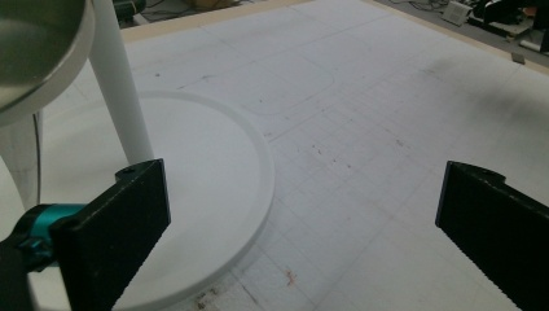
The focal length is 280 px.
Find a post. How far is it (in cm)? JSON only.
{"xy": [119, 97], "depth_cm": 16.5}
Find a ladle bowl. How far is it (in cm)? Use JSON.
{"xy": [33, 52], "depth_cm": 11.1}
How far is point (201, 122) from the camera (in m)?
0.265
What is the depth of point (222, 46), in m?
0.397
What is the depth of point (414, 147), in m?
0.295
